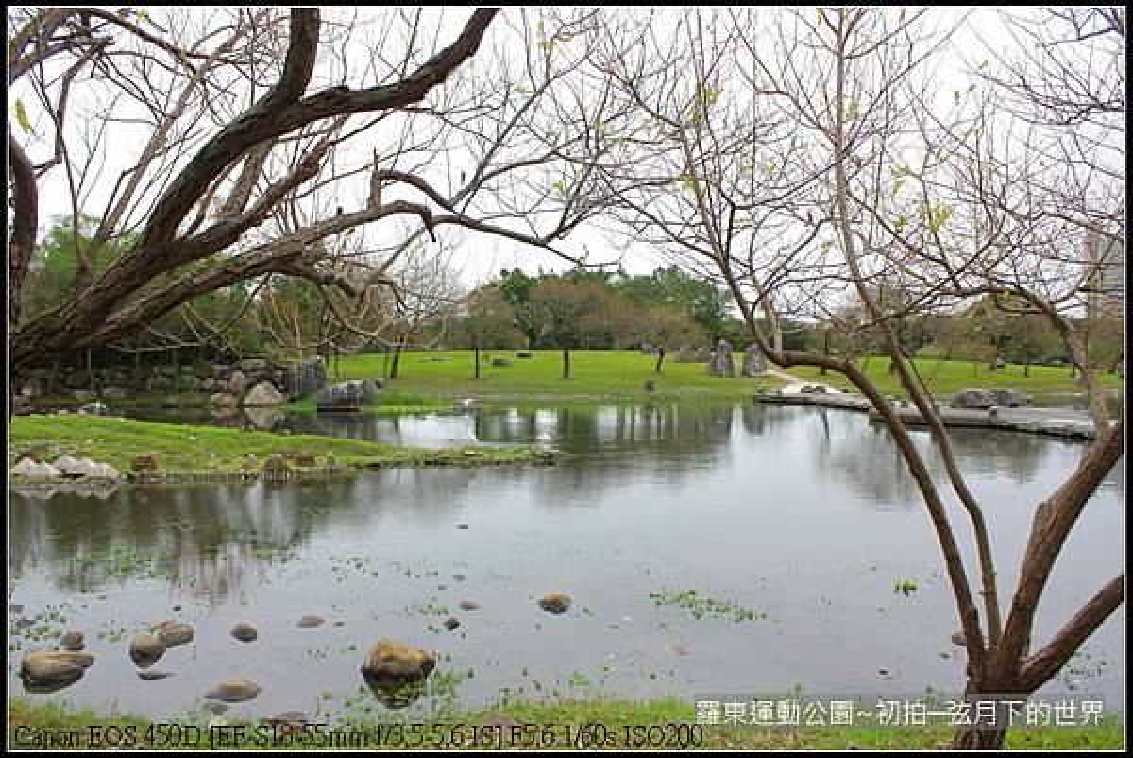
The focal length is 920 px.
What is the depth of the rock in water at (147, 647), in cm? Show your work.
Opposite edges: (129, 649), (164, 649)
True span ≈ 28.4 cm
Span in the image = 164 - 129 = 35 px
Distance from the camera = focal length * true span / span in the image = 920 * 28.4 / 35 = 746.5 cm
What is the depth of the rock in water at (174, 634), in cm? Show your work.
Opposite edges: (157, 633), (195, 633)
True span ≈ 31.5 cm
Span in the image = 195 - 157 = 38 px
Distance from the camera = focal length * true span / span in the image = 920 * 31.5 / 38 = 762.6 cm
